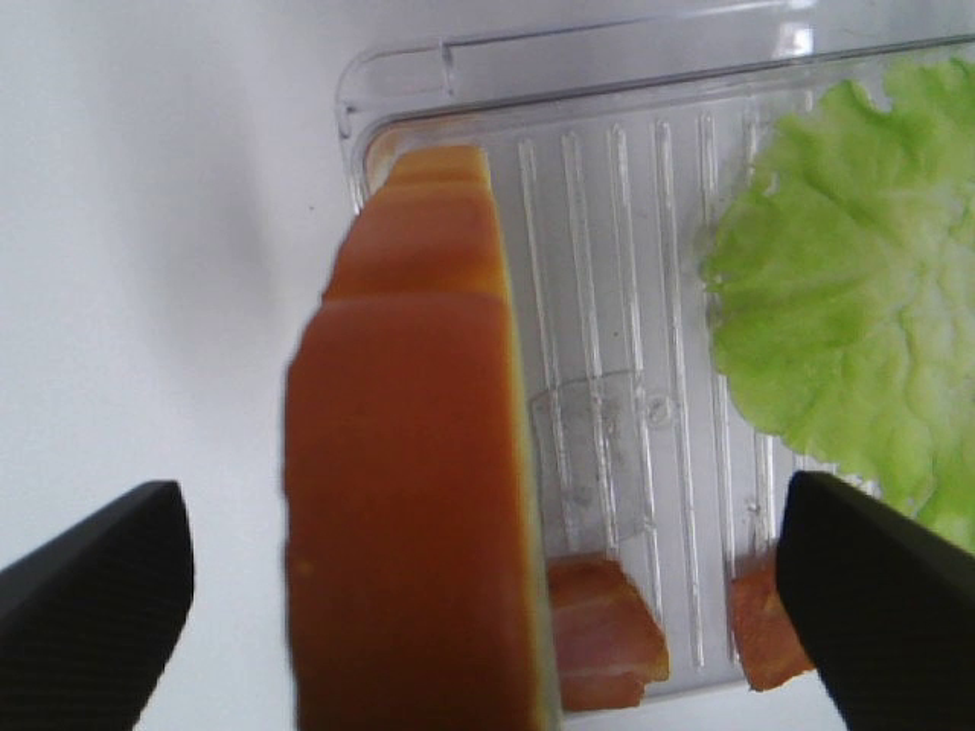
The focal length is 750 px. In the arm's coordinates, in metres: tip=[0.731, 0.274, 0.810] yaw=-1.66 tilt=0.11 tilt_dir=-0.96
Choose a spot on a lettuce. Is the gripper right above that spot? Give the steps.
Lettuce: at (838, 267)
Spot straight below the gripper: (453, 368)
Gap right in the image: about 0.089 m
Gap up in the image: about 0.030 m
Image right, in the arm's axes = (cos(yaw), sin(yaw)) = (cos(-1.66), sin(-1.66)) = (-0.089, -0.996)
Image up, in the arm's axes = (-sin(yaw), cos(yaw)) = (0.996, -0.089)
Move = gap right * image right + gap up * image up = 0.089 * (-0.089, -0.996) + 0.030 * (0.996, -0.089) = (0.022, -0.091) m
Target = tip + move = (0.731, 0.274) + (0.022, -0.091) = (0.753, 0.183) m
Distance to move = sqrt(0.022^2 + (-0.091)^2) = 0.094 m
Lined up (within 0.02 m)? 0.094 >= 0.02, so no
